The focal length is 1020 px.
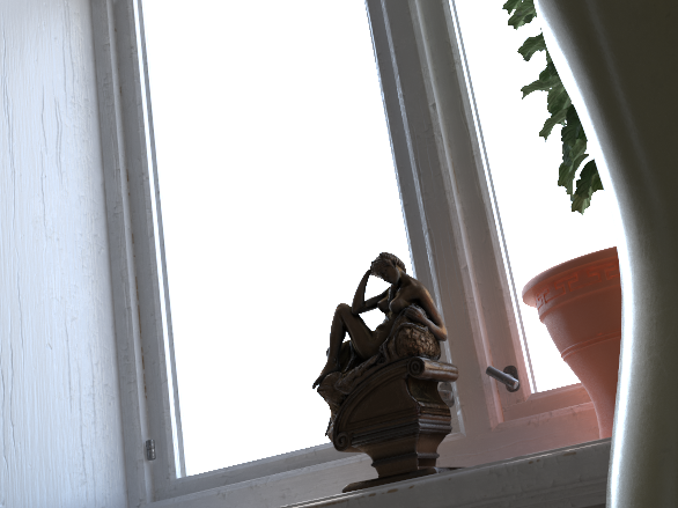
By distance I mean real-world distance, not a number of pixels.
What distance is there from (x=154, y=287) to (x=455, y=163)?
2.09 ft

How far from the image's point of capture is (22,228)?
1776 millimetres

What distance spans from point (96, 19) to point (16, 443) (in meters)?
0.89

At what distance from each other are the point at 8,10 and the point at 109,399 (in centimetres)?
74

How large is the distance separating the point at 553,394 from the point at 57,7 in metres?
1.23

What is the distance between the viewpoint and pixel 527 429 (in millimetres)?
1446

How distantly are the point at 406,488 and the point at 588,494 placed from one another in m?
0.23

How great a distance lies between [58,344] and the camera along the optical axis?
177cm

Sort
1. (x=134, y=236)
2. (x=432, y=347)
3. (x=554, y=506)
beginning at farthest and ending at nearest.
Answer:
(x=134, y=236) > (x=432, y=347) > (x=554, y=506)

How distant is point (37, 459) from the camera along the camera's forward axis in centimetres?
167

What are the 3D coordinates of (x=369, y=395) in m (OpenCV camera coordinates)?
(0.04, 0.19, 1.41)

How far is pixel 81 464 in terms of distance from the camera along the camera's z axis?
1745 millimetres

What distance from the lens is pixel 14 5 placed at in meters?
1.91

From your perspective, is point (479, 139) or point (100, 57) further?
point (100, 57)

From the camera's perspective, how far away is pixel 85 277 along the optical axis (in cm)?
187

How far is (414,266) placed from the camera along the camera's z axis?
162 centimetres

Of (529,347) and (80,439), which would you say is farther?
(80,439)

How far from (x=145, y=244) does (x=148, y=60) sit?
1.31 feet

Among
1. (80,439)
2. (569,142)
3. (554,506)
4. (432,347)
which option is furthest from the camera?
(80,439)

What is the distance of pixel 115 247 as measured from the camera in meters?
1.94

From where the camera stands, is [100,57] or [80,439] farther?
[100,57]

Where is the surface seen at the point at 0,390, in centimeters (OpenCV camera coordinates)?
(-53, 21, 164)

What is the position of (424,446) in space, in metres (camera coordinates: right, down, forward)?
(0.12, 0.26, 1.40)
